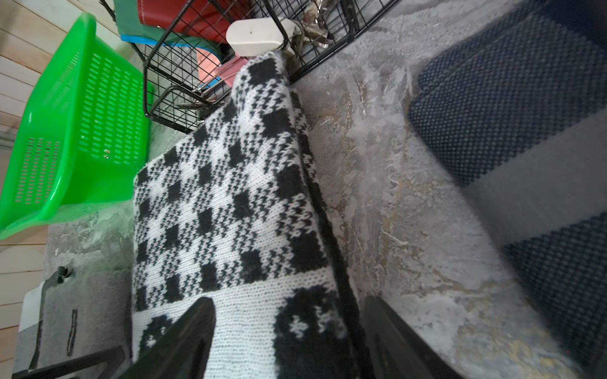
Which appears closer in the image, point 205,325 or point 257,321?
point 205,325

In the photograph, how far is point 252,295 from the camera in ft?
0.468

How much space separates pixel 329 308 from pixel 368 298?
0.099 ft

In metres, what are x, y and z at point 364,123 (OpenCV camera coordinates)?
(0.054, -0.046, 0.165)

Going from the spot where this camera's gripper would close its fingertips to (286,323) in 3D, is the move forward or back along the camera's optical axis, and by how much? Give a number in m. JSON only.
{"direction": "forward", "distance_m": 0.030}

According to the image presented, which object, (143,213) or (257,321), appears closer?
(257,321)

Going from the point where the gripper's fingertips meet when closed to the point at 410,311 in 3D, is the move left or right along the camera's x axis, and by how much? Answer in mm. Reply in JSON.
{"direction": "right", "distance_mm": 70}

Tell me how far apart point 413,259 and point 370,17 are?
0.176 metres

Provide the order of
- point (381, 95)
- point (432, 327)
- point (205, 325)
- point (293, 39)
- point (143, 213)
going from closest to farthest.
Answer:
point (205, 325) < point (432, 327) < point (381, 95) < point (293, 39) < point (143, 213)

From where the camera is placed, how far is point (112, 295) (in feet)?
0.840

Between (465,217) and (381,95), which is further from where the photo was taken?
(381,95)

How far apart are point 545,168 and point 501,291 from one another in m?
0.061

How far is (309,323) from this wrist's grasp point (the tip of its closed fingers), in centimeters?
3.2

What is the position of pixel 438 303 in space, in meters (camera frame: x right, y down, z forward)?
(0.084, 0.063, 0.123)

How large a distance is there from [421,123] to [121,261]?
426 millimetres

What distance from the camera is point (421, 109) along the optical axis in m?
0.130

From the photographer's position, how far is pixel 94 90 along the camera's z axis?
28.1 centimetres

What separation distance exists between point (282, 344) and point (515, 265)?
12.6 cm

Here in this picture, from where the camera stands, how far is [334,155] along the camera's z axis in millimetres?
173

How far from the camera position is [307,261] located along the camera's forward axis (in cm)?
12.6

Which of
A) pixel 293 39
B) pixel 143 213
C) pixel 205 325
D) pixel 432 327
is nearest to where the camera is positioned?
pixel 205 325

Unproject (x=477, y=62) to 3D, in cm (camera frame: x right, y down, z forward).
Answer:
(10.1, -6.4, 11.6)

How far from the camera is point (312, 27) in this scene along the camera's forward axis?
0.616 ft

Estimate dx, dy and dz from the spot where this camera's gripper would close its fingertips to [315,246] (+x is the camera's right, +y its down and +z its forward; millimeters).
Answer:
(12, -18, 31)

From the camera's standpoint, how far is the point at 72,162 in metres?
0.241

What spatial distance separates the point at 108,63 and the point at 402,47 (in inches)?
14.98

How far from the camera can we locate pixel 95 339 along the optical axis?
0.792ft
